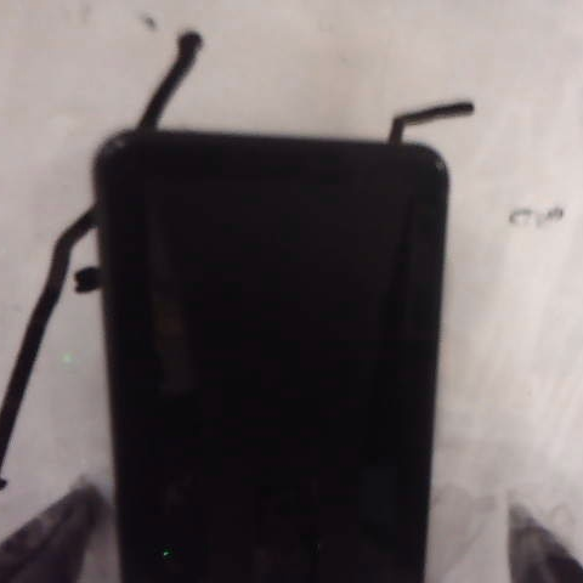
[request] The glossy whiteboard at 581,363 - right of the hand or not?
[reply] yes
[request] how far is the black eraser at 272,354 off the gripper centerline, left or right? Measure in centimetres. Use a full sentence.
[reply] The off-center distance of the black eraser at 272,354 from the gripper centerline is 0.5 cm to the left.
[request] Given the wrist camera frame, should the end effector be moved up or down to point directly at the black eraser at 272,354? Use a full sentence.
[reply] In the wrist camera frame, the gripper points at the black eraser at 272,354 by going up.
